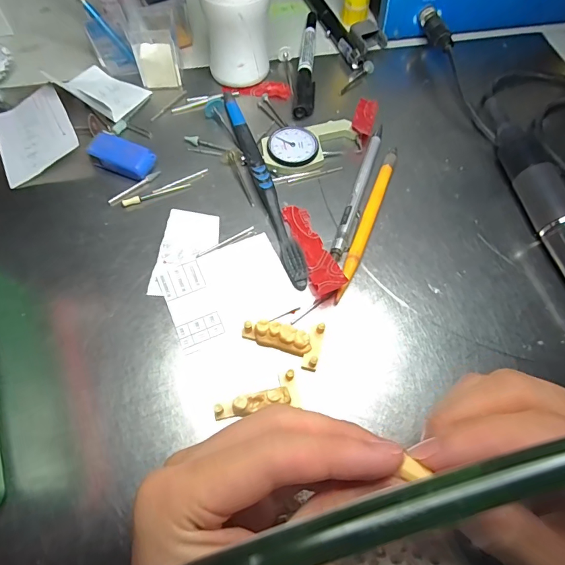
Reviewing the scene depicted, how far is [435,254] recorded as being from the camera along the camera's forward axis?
0.269 m

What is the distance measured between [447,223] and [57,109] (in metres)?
0.298

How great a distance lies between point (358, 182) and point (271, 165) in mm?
63

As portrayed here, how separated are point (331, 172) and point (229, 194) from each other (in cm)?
7.7

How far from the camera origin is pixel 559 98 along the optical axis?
13.13 inches

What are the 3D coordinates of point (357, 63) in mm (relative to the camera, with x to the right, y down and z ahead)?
(64, -188, 343)

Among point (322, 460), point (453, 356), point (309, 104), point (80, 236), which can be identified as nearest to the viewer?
point (322, 460)

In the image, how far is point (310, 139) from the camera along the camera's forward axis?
0.295m

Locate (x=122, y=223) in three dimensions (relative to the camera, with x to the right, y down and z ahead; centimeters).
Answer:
(-11.0, -4.0, 27.2)

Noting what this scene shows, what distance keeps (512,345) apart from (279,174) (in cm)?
18.6

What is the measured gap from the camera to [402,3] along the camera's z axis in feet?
1.122

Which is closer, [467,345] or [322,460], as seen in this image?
[322,460]

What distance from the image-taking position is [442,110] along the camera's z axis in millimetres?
336

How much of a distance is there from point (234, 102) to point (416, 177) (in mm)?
153

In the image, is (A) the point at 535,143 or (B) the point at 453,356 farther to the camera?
(A) the point at 535,143

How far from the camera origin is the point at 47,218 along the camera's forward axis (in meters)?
0.275

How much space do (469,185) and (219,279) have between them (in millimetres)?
195

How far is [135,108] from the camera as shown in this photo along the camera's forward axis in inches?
12.49

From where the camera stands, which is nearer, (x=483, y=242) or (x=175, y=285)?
(x=175, y=285)

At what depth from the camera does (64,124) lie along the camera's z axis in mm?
290

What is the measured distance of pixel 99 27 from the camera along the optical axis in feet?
1.032

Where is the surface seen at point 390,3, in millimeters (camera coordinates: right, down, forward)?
(91, -238, 341)

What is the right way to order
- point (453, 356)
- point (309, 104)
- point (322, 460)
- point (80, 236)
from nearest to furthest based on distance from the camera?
point (322, 460)
point (453, 356)
point (80, 236)
point (309, 104)
